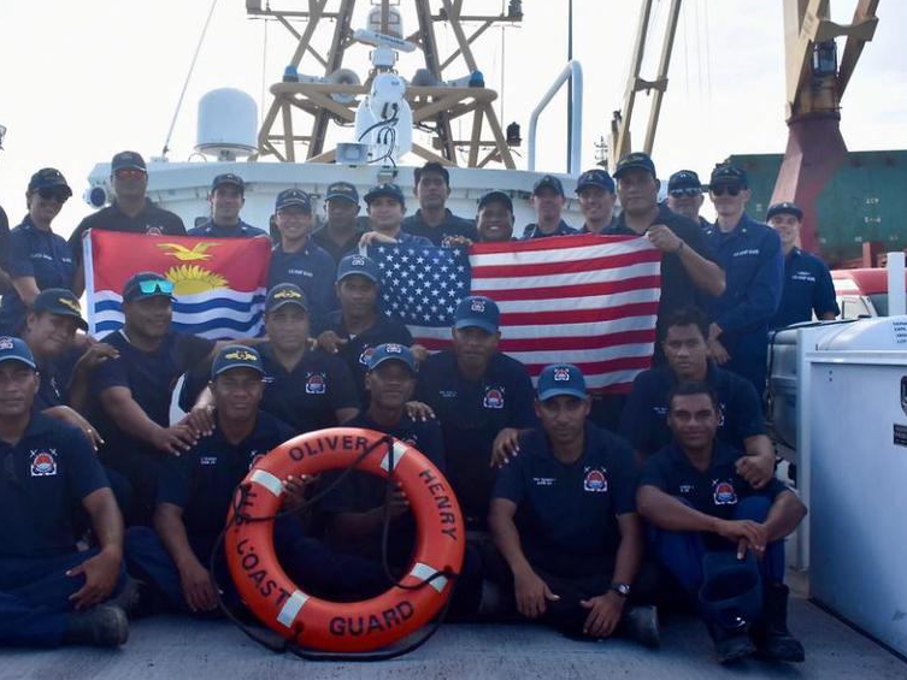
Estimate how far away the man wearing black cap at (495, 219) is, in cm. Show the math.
Edges: (496, 190), (496, 242)
Real span ≈ 30.3 cm
Span in the image = 242 - 190 = 52 px
Focal length ≈ 960 px
Distance = focal length * real span / span in the image = 960 * 30.3 / 52 = 559.4 cm
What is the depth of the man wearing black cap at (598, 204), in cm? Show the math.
Edges: (593, 168), (601, 233)
Real span ≈ 34.5 cm
Span in the image = sqrt((601 - 593)^2 + (233 - 168)^2) = 65 px
Distance = focal length * real span / span in the image = 960 * 34.5 / 65 = 509.5 cm
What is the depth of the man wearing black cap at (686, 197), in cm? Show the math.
Edges: (689, 170), (701, 229)
Real span ≈ 34.4 cm
Span in the image = sqrt((701 - 689)^2 + (229 - 170)^2) = 60 px
Distance = focal length * real span / span in the image = 960 * 34.4 / 60 = 550.4 cm
